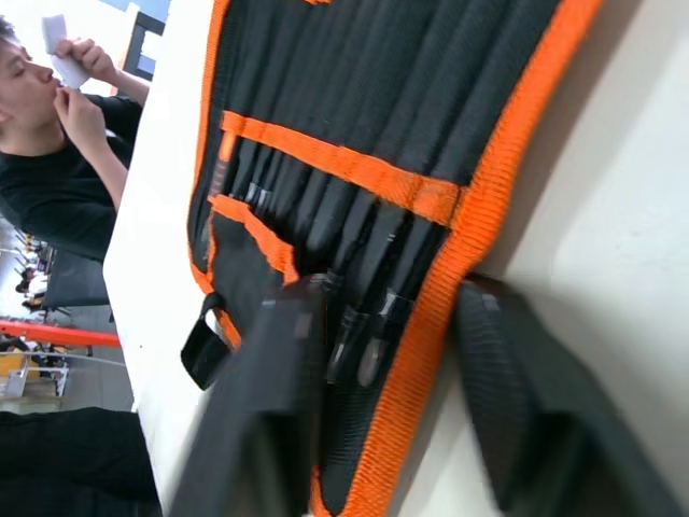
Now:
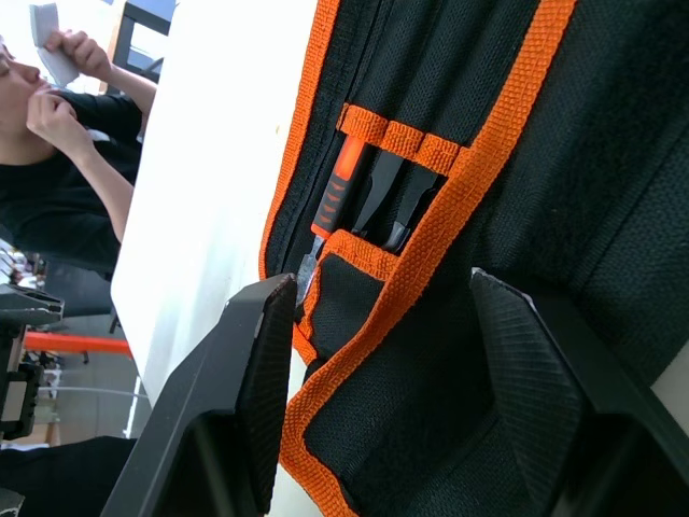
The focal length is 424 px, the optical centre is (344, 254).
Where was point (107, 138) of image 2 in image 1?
[113, 135]
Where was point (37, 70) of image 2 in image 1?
[50, 71]
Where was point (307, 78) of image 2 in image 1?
[207, 68]
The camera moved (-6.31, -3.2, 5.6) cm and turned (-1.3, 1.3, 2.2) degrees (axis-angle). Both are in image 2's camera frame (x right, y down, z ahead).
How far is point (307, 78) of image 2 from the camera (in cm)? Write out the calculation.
Match in image 1: (207, 68)
Lens distortion: small
With the camera's turn undone = (207, 68) rotated by (1.3, -1.3, -2.2) degrees = (187, 61)
Shift in x = 187 - 307 = -120 px
Pixels from centre = 187 - 344 = -157 px
Depth = (focal length * move right - pixels from centre * move ahead) / shift = (424 * (-6.31) - (-157) * 5.6) / (-120) = (-2675.44 - (-879.2)) / (-120) = -1796.24 / (-120) = 15.0 cm
